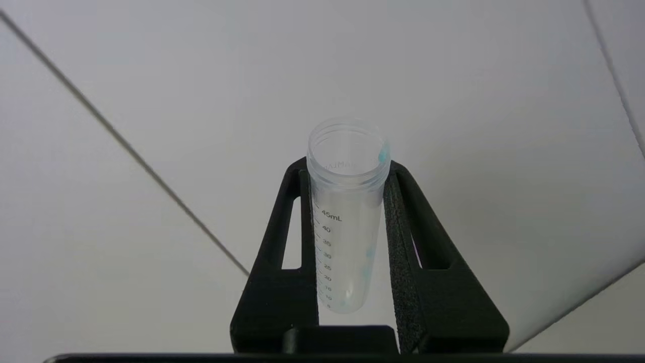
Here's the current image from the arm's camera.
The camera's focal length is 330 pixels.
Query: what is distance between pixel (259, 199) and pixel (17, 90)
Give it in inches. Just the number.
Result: 8
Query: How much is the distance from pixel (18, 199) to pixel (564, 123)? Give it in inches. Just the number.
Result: 20
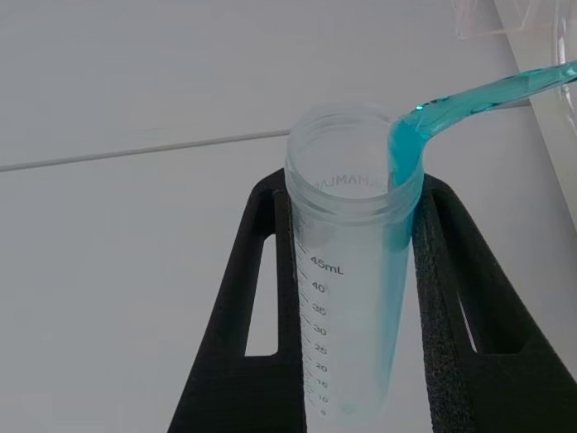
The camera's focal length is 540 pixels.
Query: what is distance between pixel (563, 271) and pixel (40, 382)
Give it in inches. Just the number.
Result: 14
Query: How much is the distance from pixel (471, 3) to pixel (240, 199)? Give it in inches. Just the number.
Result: 8
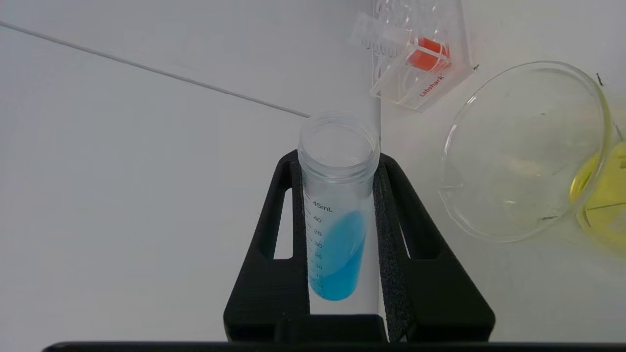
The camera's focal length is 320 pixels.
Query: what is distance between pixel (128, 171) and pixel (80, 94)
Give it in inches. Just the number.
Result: 4
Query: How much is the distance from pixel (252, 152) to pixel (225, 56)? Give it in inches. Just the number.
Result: 5
